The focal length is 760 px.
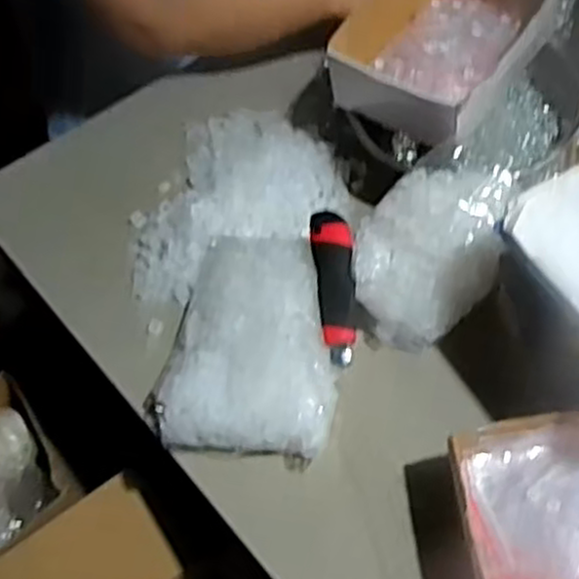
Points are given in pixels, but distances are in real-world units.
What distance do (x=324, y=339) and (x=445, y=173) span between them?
20.5 centimetres

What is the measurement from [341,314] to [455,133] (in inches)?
8.31

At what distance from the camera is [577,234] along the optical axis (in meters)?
0.57

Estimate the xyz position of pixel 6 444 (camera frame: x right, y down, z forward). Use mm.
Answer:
(-370, 211, 1070)

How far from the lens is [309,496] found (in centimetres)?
65.3

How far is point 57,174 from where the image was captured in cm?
93.0

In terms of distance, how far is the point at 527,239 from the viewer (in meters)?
0.58

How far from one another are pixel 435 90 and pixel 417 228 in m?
0.18

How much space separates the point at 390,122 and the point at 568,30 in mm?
266

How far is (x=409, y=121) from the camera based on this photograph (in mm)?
819

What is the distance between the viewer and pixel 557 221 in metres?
0.59

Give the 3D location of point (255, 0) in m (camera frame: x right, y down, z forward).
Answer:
(-0.033, -0.339, 0.985)

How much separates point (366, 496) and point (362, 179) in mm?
377

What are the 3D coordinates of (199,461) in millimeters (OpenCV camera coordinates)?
(-78, 153, 684)

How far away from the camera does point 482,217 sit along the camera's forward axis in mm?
688

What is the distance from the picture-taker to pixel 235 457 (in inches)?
26.84

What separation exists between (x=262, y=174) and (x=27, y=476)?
0.53 metres

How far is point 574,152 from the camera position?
0.64 m
